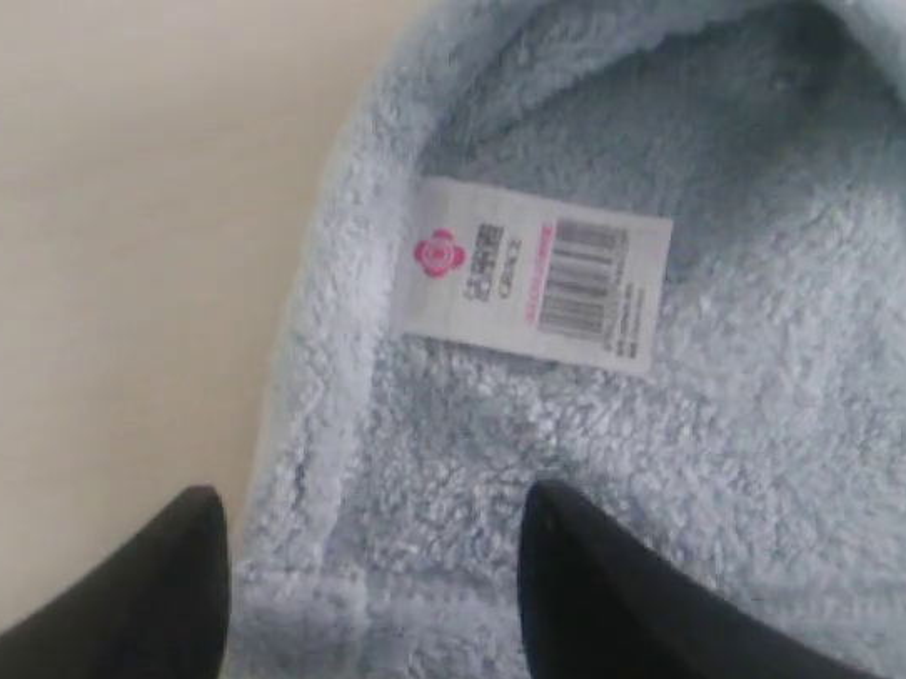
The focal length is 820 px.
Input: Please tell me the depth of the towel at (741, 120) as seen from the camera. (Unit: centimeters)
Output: 16.1 centimeters
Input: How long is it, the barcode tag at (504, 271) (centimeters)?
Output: 4.6 centimeters
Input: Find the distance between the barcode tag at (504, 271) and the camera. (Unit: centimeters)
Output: 14.9 centimeters
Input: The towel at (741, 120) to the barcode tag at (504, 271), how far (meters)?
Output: 0.058 meters
